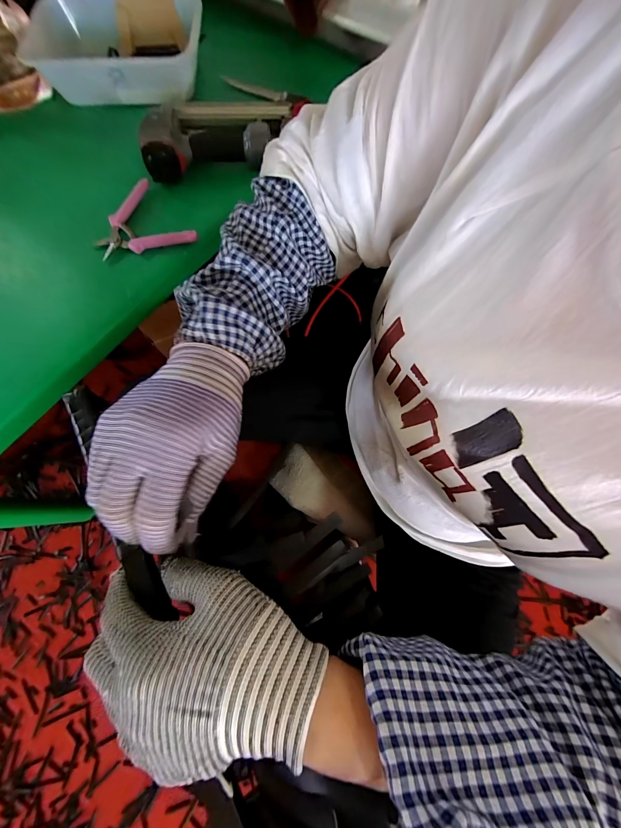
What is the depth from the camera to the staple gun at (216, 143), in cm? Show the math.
Edge pixels: (138, 136), (292, 114)
Physical span parallel to the image plane: about 24.8 cm
Span in pixels = sqrt((292 - 138)^2 + (136 - 114)^2) = 156 px
Focal length: about 300 px
Depth = focal length * physical span / span in pixels = 300 * 24.8 / 156 = 47.7 cm
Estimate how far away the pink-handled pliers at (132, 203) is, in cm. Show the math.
Edge pixels: (95, 244), (198, 237)
Physical span parallel to the image plane: about 15.5 cm
Span in pixels = sqrt((198 - 95)^2 + (244 - 237)^2) = 103 px
Depth = focal length * physical span / span in pixels = 300 * 15.5 / 103 = 45.1 cm
